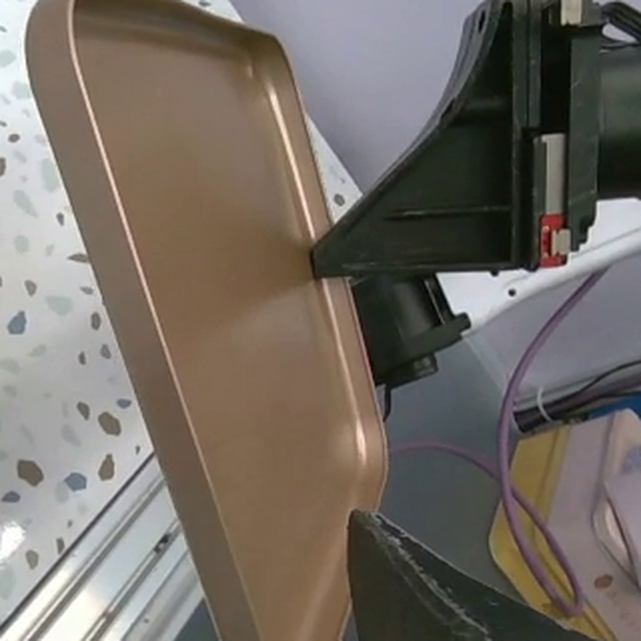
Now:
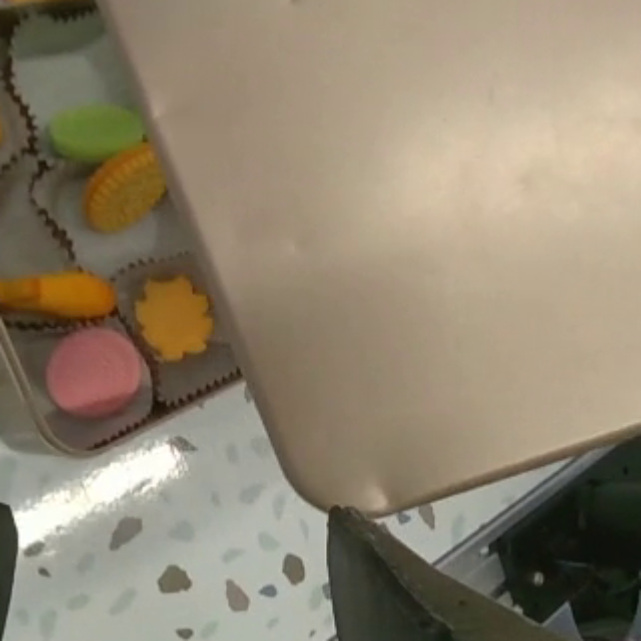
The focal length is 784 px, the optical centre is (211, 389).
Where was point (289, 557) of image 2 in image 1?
[22, 463]
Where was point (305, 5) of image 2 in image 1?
out of view
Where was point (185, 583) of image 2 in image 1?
out of view
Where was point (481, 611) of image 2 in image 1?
on the gripper
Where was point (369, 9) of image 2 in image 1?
out of view
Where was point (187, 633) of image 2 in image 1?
out of view
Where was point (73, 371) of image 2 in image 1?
out of view
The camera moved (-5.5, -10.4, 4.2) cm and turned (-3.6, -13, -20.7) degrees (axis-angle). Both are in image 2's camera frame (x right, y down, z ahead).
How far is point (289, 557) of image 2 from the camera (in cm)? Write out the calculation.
In image 1: (22, 463)
Lens distortion: small
With the camera's turn undone = (22, 463) rotated by (3.6, 13, 20.7) degrees = (195, 375)
Shift in y = 375 - 557 = -182 px
Pixels from centre = 375 - 389 = -14 px
Depth = (focal length · move down - pixels from centre · move ahead) / shift = (784 · (-10.4) - (-14) · 4.2) / (-182) = (-8153.6 - (-58.8)) / (-182) = -8094.8 / (-182) = 44.5 cm
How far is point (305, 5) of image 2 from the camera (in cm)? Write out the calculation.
In image 1: out of view, so can't triangulate
Depth ≈ 19.8 cm
